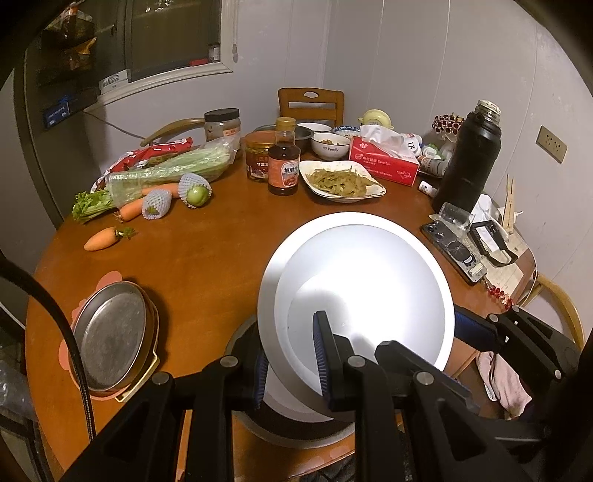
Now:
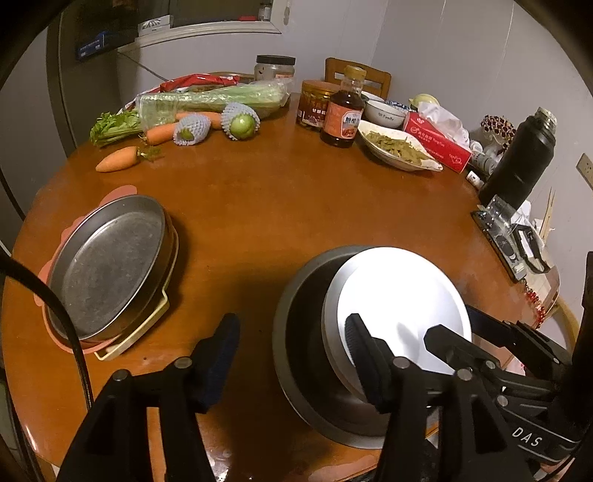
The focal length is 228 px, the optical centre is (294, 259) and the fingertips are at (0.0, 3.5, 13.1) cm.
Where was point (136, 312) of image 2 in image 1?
[138, 368]
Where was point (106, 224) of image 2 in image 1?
[103, 304]
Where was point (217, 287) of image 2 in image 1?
[191, 344]
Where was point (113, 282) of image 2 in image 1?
[119, 349]
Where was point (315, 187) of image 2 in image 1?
[261, 244]
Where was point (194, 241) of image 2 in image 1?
[169, 310]
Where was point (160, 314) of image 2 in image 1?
[154, 368]
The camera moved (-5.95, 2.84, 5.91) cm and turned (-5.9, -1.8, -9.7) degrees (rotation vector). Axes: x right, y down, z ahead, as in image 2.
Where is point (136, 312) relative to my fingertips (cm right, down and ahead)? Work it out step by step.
Match in image 1: (138, 368)
Lens distortion: too large to triangulate
Estimated depth ≈ 11.5 cm
Right of the camera ≈ -9.9 cm
Down from the camera ≈ 3.3 cm
Offset = (right, down, depth) - fingertips = (-9.9, 3.3, 11.5) - (0.0, 3.5, 13.1) = (-9.9, -0.2, -1.6) cm
Between the fingers? no
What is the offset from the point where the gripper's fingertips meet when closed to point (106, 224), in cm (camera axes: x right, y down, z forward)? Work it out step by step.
Match in image 1: (103, 304)
Lens distortion: too large to triangulate
Estimated depth ≈ 16.7 cm
Right of the camera ≈ -18.6 cm
Down from the camera ≈ -3.4 cm
Offset = (right, down, depth) - fingertips = (-18.6, -3.4, 16.7) - (0.0, 3.5, 13.1) = (-18.6, -6.9, 3.6) cm
Between the fingers? no
